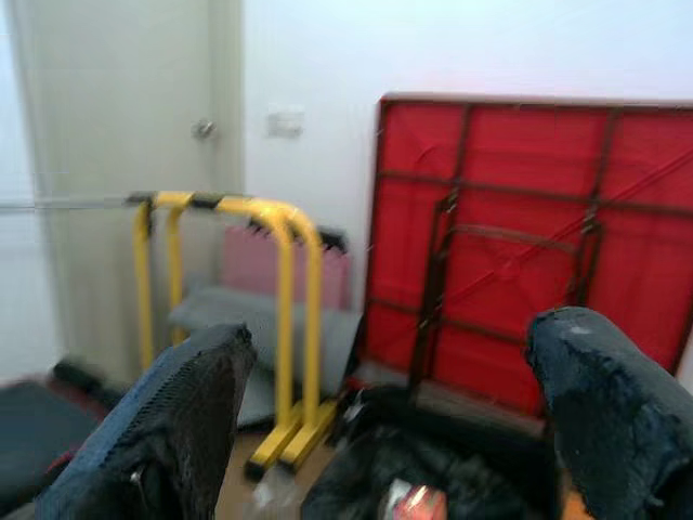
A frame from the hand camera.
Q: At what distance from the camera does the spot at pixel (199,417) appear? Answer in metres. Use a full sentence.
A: The camera sees the spot at pixel (199,417) at a depth of 0.076 metres.
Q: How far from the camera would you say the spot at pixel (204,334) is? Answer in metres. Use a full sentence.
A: The spot at pixel (204,334) lies at roughly 0.089 metres from the camera.
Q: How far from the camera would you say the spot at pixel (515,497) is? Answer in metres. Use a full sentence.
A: The spot at pixel (515,497) is at a depth of 0.942 metres.
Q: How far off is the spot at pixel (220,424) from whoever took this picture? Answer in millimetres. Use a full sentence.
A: In camera coordinates, the spot at pixel (220,424) has a depth of 87 millimetres.
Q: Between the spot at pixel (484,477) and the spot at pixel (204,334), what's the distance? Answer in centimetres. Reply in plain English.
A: Straight-line distance, the spot at pixel (484,477) to the spot at pixel (204,334): 105.3 centimetres.
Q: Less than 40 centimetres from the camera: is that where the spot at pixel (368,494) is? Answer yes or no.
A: No.
